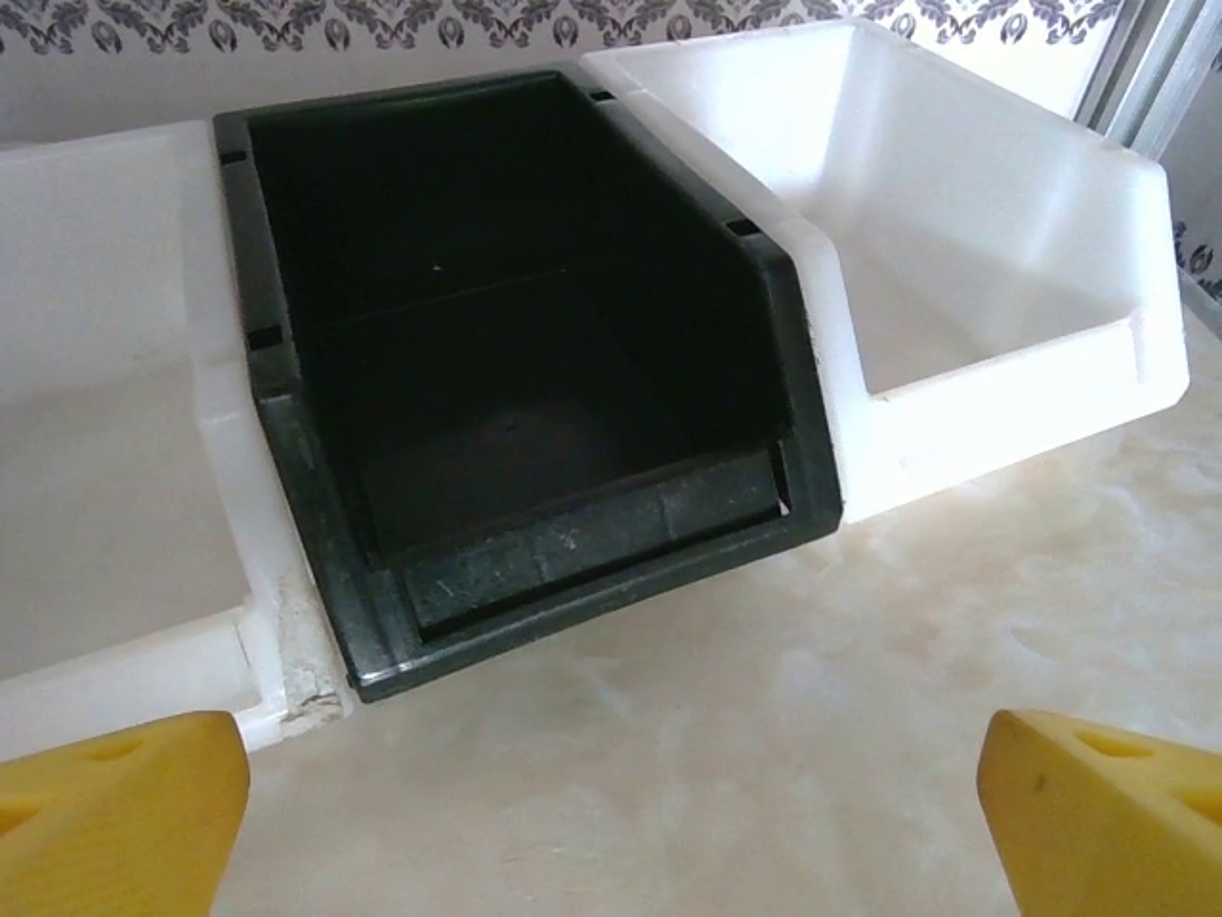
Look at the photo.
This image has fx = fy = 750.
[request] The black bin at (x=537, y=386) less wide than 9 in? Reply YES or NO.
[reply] YES.
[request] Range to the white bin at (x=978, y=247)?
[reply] About 264 mm.
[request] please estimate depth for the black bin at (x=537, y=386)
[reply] About 257 mm.
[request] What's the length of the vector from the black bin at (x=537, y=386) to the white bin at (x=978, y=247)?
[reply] About 163 mm.
